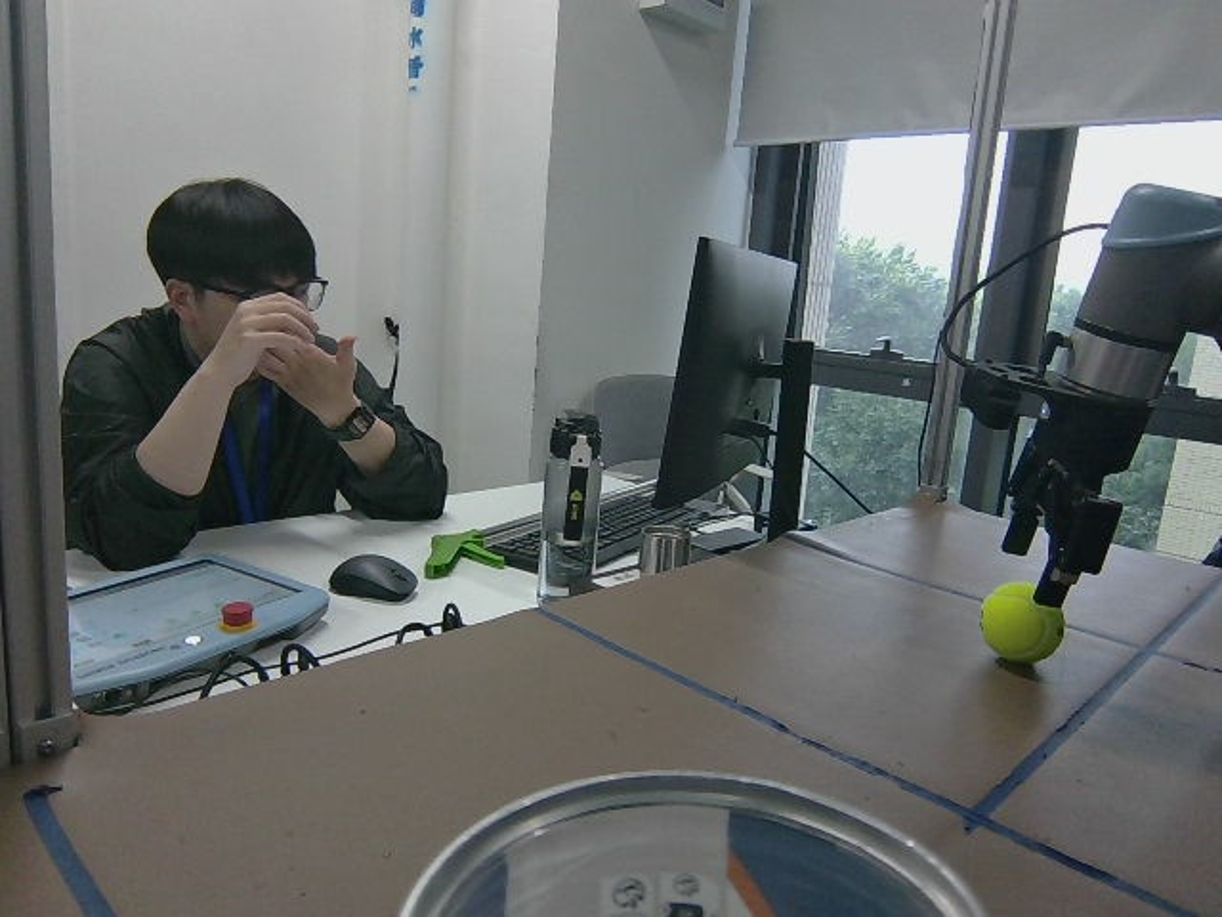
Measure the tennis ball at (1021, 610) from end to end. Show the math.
Real size ≈ 6.5 cm
Edges: (1021, 583), (1021, 661)
Size in the image = 661 - 583 = 78 px
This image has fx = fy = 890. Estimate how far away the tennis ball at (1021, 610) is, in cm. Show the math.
Distance from the camera = focal length × real size / size in the image = 890 × 6.5 / 78 = 74.2 cm
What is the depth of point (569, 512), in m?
1.05
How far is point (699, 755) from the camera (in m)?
0.57
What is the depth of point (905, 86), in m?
2.50
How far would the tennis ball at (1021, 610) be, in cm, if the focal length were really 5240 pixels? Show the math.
Distance from the camera = focal length × real size / size in the image = 5240 × 6.5 / 78 = 436.7 cm
